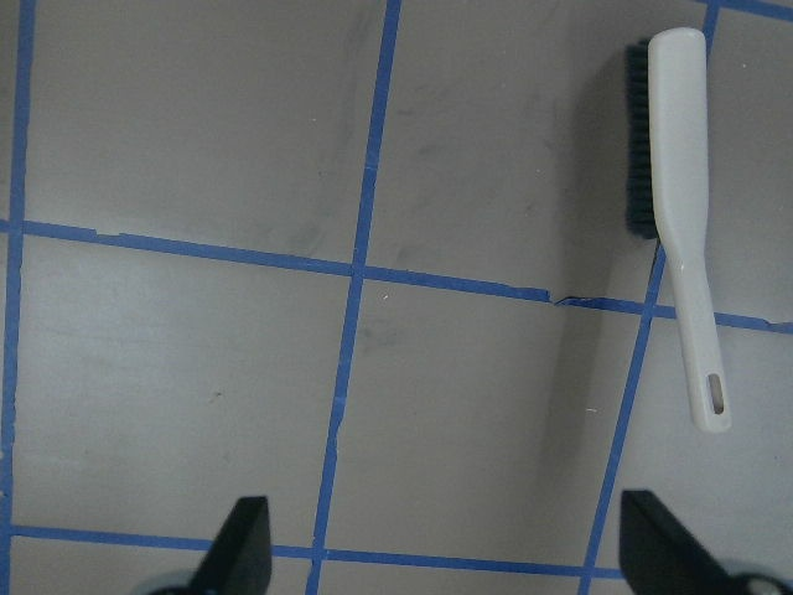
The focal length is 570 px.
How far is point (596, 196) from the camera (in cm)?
44.5
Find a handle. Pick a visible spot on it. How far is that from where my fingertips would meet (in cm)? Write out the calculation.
Where the fingertips would meet: pixel (442, 509), depth ≈ 16.0 cm
Handle: pixel (709, 399), depth ≈ 39.0 cm
Ahead = object depth - fingertip depth = 39.0 - 16.0 = 23.0 cm
Right of the fingertips ≈ 19.8 cm
Down from the fingertips ≈ 1.2 cm
Distance = √(ahead² + right² + down²) = √(23.0² + 19.8² + 1.2²) = 30.4 cm
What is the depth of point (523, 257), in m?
0.45
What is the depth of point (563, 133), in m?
0.43
